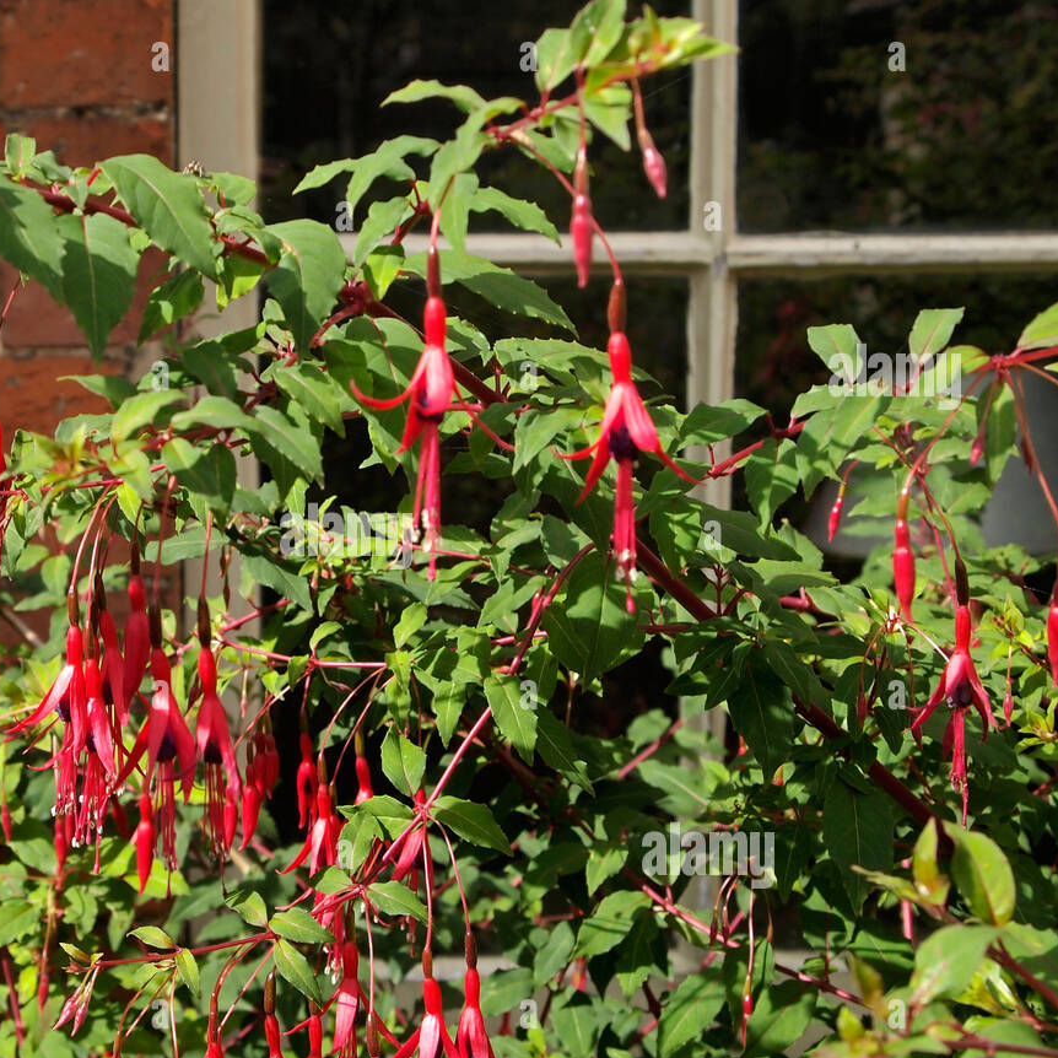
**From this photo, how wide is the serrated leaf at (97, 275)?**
About 17 mm.

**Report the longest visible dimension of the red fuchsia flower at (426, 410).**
About 71 mm.

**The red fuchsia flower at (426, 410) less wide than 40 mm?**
Yes.

